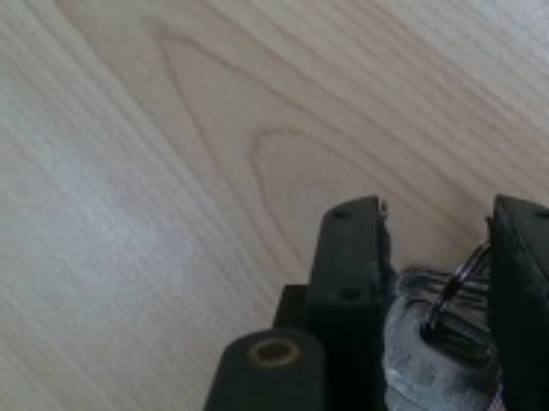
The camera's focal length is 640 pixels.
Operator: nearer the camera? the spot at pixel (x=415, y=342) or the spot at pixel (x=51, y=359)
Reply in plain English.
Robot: Looks like the spot at pixel (x=415, y=342).
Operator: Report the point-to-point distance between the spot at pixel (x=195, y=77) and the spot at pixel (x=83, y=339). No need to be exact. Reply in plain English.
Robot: The distance is about 62 millimetres.
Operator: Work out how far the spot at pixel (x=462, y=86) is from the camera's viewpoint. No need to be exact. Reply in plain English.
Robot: Looks like 117 millimetres.
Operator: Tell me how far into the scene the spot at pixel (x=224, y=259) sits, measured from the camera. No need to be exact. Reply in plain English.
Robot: It's roughly 136 millimetres from the lens.
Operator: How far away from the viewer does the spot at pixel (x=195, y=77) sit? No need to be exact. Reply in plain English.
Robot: 134 millimetres or so.
